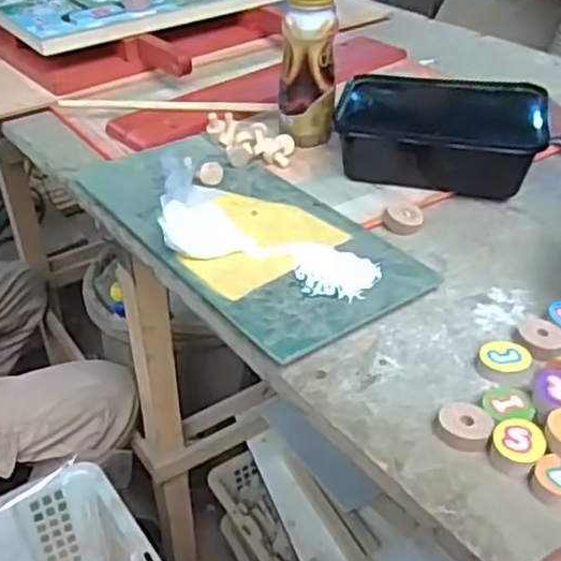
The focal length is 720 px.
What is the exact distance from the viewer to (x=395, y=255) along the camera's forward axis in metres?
0.54

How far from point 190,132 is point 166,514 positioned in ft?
1.99

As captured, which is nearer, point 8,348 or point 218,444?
point 218,444

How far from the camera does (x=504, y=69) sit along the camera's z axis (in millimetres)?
864

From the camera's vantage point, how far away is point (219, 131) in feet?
2.30

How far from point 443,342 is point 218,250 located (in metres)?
0.18

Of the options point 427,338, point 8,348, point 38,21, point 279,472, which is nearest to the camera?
point 427,338

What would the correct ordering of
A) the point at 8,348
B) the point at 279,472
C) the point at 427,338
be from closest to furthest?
the point at 427,338
the point at 279,472
the point at 8,348

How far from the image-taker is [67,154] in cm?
69.9

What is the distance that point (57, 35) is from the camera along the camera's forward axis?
0.79 meters

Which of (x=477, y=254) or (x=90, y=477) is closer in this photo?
(x=477, y=254)

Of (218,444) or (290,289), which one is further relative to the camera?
(218,444)

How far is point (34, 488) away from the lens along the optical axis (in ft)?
2.46

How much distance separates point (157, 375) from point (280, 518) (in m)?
0.26

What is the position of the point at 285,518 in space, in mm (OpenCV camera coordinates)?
(7, 315, 950)

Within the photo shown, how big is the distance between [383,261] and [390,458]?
17.3cm

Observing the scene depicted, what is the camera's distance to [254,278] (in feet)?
1.70

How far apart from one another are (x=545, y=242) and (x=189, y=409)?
2.048 ft

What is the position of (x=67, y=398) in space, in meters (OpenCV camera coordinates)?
(-0.265, 0.147, 0.881)

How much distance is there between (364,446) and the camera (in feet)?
1.34

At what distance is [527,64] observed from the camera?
0.87 metres

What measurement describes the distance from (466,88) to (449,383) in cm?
33.0

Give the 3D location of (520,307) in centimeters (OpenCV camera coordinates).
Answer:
(16.7, 1.9, 51.3)
